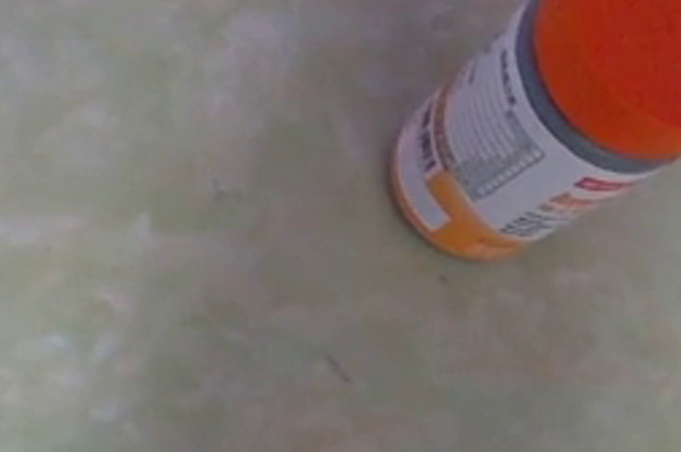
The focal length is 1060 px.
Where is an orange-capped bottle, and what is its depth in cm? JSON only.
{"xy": [639, 52], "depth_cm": 22.7}
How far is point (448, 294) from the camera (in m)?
0.32
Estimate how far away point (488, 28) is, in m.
0.35
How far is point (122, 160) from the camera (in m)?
0.30
